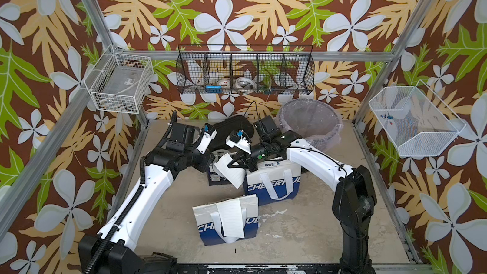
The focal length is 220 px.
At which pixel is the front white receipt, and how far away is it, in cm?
(230, 212), 67.8 cm
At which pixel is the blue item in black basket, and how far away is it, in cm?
(210, 88), 91.5 cm
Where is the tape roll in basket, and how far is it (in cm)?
(245, 84), 99.4 cm
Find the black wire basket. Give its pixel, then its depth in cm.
(222, 69), 99.5 cm
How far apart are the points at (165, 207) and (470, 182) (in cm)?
102.1
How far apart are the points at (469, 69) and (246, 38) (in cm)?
72.6
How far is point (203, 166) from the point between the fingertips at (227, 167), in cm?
12.6
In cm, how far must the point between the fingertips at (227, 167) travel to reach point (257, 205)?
18.6
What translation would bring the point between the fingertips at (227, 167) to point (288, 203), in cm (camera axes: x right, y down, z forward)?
24.7, 16.4, 11.8
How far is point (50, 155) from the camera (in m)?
0.60
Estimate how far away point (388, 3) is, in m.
0.81
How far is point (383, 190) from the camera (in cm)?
102.1
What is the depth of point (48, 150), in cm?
59.2
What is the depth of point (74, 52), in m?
0.74
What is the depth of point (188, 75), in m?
1.03
